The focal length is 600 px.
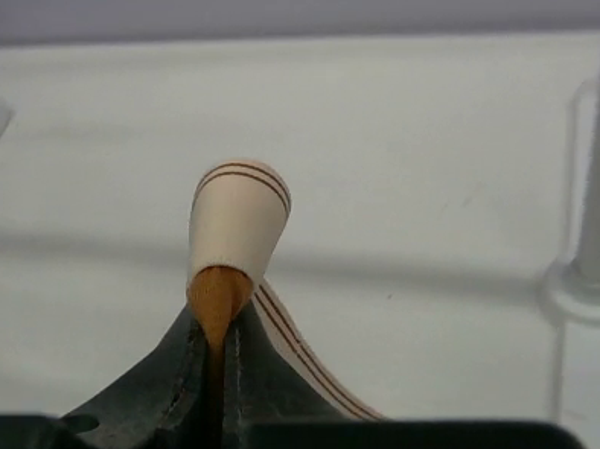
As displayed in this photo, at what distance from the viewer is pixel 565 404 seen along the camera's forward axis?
36.4 cm

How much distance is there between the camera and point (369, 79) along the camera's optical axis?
0.559m

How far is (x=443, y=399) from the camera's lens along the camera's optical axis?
1.290ft

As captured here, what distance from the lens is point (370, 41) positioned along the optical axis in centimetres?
58.5

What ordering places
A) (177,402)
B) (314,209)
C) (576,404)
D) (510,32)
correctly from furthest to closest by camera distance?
(510,32) > (314,209) > (576,404) > (177,402)

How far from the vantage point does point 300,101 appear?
0.566 m

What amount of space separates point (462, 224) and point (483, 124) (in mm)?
97

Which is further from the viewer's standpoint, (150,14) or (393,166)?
(150,14)

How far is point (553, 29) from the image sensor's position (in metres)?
0.540

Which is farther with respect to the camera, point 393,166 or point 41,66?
point 41,66

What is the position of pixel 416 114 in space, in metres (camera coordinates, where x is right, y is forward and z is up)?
(0.098, 0.524, 0.093)

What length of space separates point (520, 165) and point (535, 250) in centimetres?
7.5

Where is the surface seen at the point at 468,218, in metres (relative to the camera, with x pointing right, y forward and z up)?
(0.123, 0.459, 0.004)

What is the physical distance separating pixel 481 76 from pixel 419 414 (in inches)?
11.58

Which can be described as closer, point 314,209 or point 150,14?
point 314,209

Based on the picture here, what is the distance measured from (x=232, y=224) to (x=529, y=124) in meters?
0.416

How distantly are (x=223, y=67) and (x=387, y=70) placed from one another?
170 mm

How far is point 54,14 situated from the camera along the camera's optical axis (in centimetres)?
74.2

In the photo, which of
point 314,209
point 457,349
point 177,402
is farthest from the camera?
point 314,209

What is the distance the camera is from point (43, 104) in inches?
25.92

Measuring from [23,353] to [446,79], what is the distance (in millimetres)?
432

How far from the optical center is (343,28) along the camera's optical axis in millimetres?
609

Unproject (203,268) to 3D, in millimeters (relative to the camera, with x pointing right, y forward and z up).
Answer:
(-20, 125, -9)
